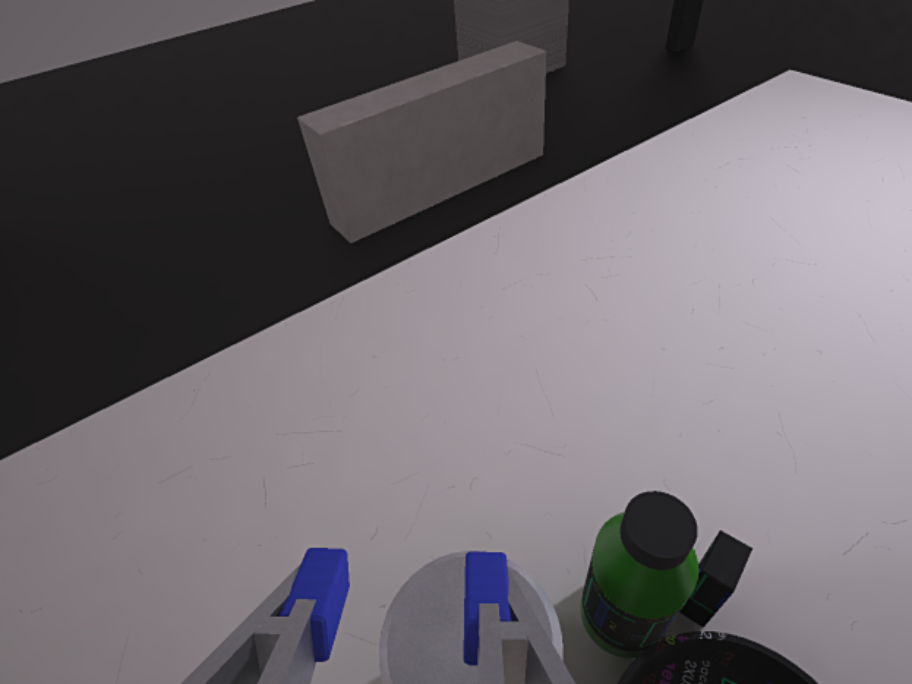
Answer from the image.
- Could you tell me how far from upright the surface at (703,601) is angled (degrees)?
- 0°.
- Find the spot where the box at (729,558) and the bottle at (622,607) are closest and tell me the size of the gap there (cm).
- 0.7 cm.
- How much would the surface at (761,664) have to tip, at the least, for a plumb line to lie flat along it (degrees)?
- 8°.
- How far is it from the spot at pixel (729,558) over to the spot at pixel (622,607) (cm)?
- 6.8 cm.
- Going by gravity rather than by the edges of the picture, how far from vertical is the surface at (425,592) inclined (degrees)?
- 90°.
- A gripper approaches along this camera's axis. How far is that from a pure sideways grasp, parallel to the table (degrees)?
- 46°.
